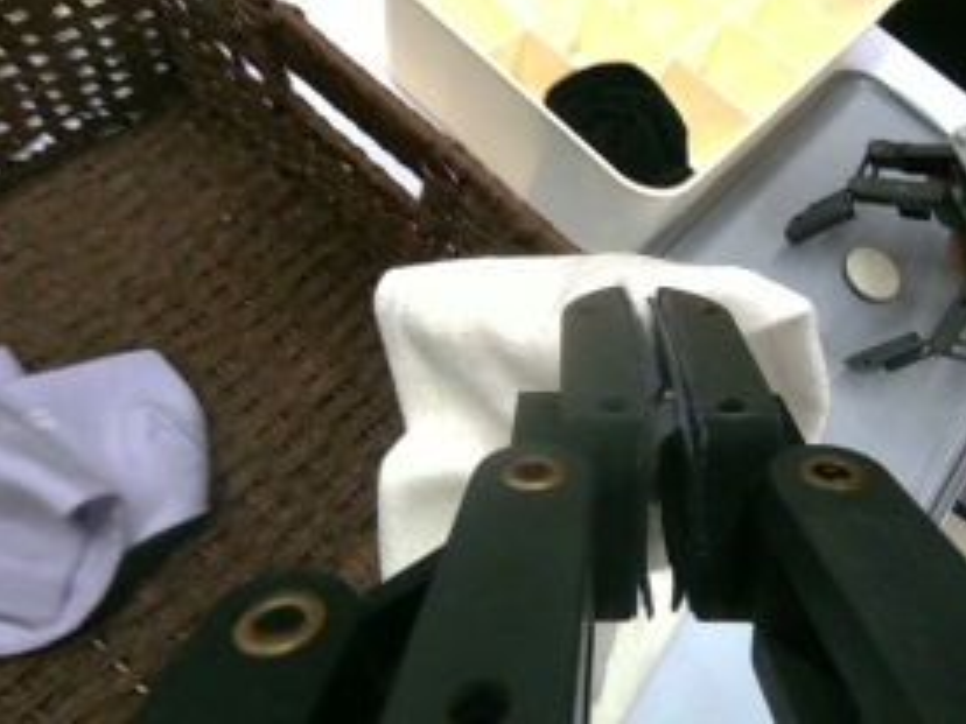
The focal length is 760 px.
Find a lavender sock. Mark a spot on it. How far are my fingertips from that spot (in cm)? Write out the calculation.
Where the fingertips would meet: at (633, 354), depth ≈ 11.4 cm
Lavender sock: at (15, 480), depth ≈ 24.5 cm
Ahead = object depth - fingertip depth = 24.5 - 11.4 = 13.1 cm
Right of the fingertips ≈ -19.0 cm
Down from the fingertips ≈ 5.0 cm
Straight-line distance = √(ahead² + right² + down²) = √(13.1² + (-19.0)² + 5.0²) = 23.6 cm
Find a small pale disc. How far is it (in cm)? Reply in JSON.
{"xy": [873, 274], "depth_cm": 44.6}
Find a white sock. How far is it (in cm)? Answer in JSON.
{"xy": [481, 344], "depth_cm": 14.3}
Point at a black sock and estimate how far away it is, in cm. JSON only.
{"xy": [621, 120], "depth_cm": 35.5}
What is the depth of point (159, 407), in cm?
29.8
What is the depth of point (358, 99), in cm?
27.5
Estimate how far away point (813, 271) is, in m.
0.44
